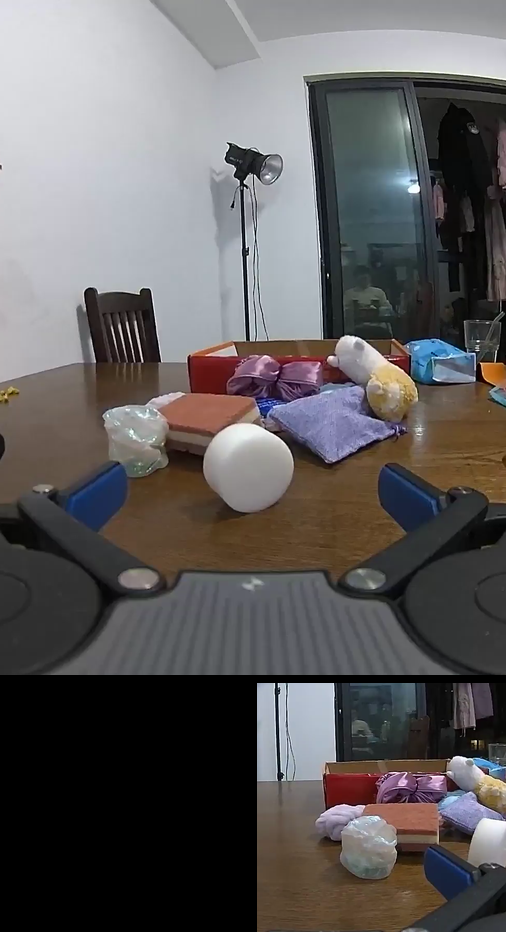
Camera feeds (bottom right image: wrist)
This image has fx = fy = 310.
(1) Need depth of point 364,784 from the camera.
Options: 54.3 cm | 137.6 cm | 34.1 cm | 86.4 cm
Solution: 54.3 cm
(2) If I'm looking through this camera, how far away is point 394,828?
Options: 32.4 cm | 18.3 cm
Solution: 32.4 cm
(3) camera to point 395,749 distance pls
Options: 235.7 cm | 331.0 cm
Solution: 235.7 cm
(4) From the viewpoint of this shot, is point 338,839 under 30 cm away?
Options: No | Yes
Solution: No
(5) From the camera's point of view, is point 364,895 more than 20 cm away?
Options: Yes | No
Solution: Yes
